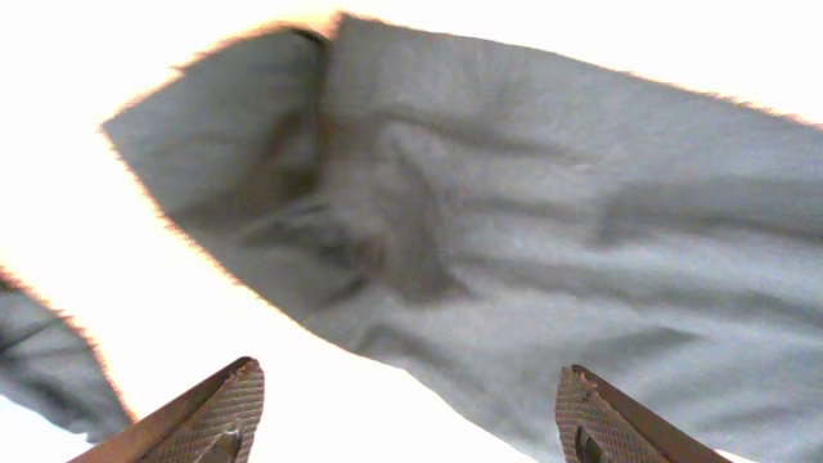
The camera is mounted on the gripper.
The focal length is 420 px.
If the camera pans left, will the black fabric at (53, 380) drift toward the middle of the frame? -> yes
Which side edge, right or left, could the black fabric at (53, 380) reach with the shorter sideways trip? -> left
